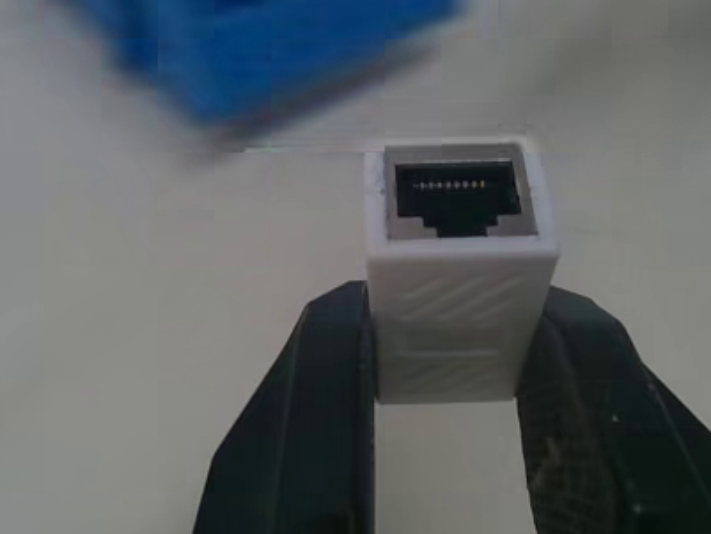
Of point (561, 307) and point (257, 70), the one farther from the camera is point (257, 70).
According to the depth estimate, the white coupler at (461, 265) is 7.7 centimeters from the camera.
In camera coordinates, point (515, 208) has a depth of 7.8 centimeters.
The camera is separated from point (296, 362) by 7.6 centimeters.
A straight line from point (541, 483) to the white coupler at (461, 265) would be 2.8 centimeters long.
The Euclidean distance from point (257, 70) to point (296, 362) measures 18.0 centimeters.
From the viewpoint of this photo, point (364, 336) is 8.0 centimeters away.
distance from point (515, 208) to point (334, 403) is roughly 2.9 centimeters
